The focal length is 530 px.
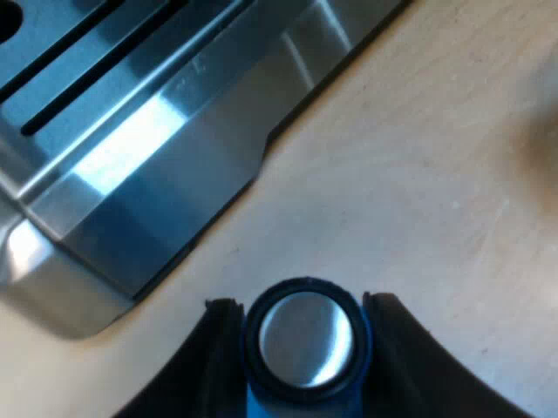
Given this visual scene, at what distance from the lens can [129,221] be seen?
5.76 inches

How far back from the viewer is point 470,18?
212 mm

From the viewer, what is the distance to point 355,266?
0.177 m

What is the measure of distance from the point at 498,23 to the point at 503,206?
0.079 m

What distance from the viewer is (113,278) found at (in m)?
0.152

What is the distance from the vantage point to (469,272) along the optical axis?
17.3 centimetres

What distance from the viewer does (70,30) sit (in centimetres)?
15.4

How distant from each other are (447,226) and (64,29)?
5.29 inches

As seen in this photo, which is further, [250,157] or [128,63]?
[250,157]

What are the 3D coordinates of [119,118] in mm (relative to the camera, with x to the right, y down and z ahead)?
(-45, -28, 142)

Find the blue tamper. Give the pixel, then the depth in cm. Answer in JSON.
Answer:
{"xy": [305, 341], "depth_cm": 10.0}

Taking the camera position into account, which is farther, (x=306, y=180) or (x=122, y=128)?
(x=306, y=180)

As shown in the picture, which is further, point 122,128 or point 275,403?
point 122,128

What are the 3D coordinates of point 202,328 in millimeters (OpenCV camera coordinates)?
(-16, 20, 101)

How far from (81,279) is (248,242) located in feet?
0.195

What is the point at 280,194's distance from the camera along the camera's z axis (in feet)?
0.625

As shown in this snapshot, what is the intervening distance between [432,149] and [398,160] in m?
0.013

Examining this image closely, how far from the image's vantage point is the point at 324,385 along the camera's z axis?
0.096 metres
